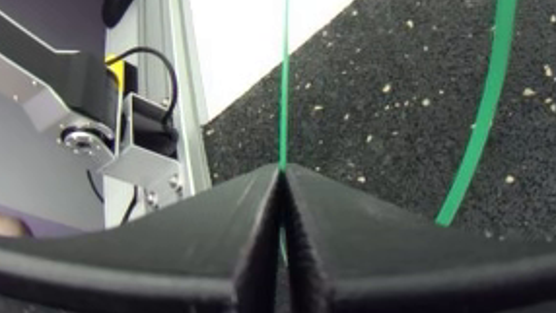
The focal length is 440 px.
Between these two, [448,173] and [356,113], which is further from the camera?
[356,113]

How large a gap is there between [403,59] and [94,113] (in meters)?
0.272

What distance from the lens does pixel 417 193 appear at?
0.914 feet

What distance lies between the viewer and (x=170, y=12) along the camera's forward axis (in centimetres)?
54.7

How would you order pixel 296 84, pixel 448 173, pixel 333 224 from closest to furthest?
1. pixel 333 224
2. pixel 448 173
3. pixel 296 84

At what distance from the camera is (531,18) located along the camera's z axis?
0.803 ft

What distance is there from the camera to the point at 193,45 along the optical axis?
535 millimetres

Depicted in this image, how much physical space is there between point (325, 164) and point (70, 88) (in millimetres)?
237

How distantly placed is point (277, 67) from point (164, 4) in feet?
0.850

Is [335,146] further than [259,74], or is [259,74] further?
[259,74]

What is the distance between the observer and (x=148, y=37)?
0.567 metres

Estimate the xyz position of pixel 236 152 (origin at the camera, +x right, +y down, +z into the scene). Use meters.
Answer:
(-0.039, -0.003, 0.411)

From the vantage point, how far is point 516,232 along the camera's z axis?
0.227 meters

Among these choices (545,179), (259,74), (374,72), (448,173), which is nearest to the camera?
(545,179)

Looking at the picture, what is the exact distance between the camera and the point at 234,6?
1.671 ft

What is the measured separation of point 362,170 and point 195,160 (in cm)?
17.8

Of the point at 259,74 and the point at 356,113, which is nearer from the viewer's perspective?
the point at 356,113

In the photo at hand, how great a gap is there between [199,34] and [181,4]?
6.6cm

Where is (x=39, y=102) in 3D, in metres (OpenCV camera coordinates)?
(-0.221, -0.041, 0.367)

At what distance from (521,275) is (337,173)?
0.287 meters

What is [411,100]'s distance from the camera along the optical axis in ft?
0.980

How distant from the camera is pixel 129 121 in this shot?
1.318 feet

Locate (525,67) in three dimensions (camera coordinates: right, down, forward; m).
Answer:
(0.156, -0.049, 0.243)
